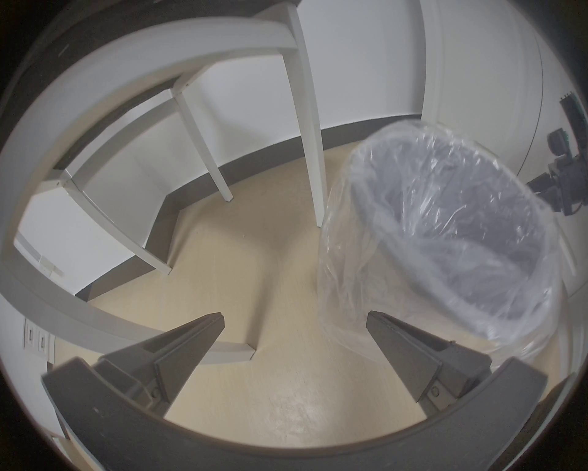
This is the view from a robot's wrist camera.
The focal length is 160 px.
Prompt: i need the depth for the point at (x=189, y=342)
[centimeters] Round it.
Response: Roughly 6 cm from the viewpoint.

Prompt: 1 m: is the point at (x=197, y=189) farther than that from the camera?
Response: no

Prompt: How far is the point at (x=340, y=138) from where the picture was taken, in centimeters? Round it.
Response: That's 63 cm.

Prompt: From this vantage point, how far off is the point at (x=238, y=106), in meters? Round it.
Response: The point at (x=238, y=106) sits about 0.43 m away.

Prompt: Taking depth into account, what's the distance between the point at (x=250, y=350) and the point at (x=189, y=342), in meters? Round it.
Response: Around 0.24 m, point to point.

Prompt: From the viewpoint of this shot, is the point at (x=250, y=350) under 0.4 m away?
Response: yes

